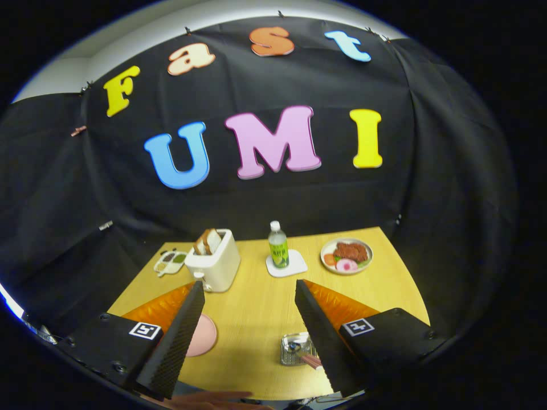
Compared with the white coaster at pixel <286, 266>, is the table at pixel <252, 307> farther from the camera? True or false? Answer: False.
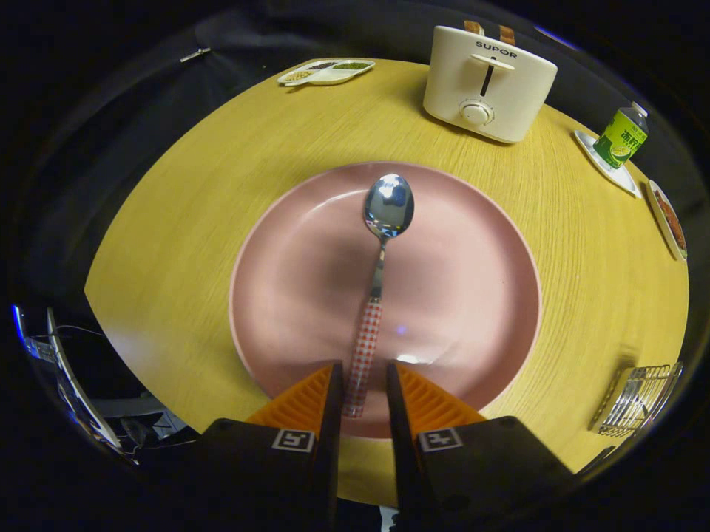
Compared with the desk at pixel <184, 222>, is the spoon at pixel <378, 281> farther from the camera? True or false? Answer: False.
